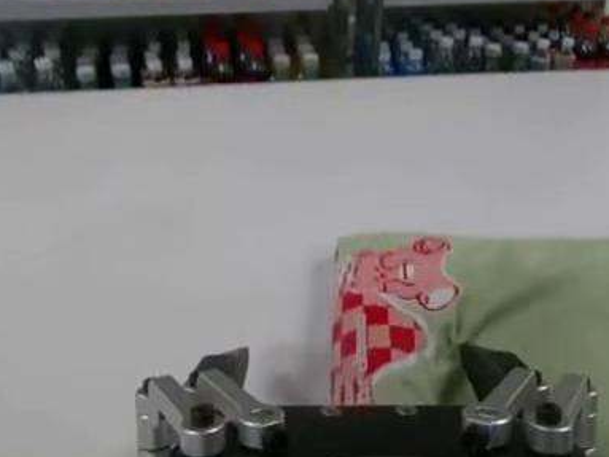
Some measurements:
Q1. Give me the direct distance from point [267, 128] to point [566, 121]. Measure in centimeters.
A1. 27.2

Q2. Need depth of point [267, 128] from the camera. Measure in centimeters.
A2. 44.7

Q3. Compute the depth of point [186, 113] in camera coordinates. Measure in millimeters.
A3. 466

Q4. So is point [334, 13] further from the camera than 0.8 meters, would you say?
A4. yes

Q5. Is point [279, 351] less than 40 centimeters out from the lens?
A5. yes

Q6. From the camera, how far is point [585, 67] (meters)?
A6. 1.384

